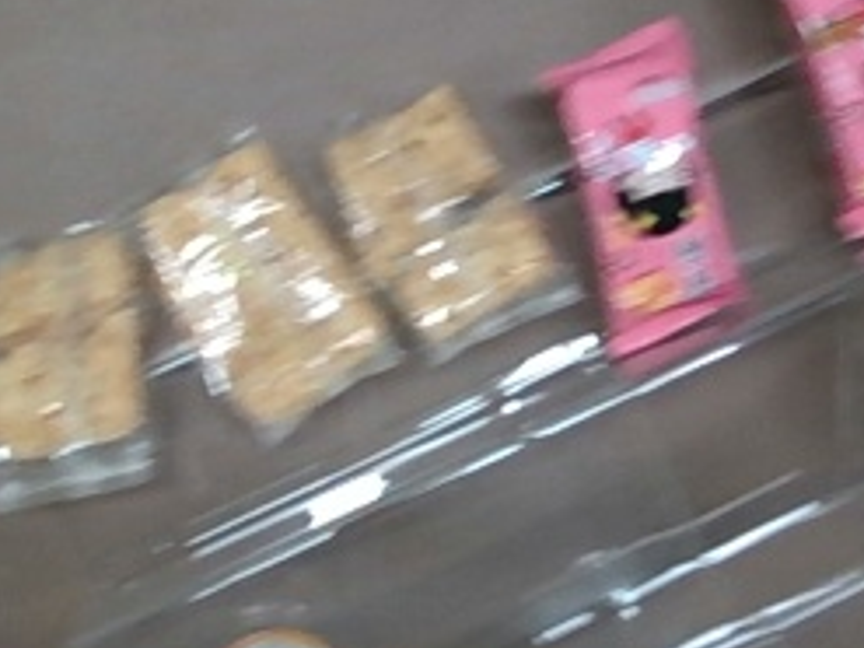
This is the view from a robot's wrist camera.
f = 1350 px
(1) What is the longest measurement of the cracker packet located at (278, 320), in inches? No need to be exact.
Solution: 4
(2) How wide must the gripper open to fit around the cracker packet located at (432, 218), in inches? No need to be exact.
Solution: 3
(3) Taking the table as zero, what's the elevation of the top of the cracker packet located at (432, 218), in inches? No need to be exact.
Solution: 2
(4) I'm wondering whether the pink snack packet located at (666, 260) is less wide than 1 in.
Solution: No
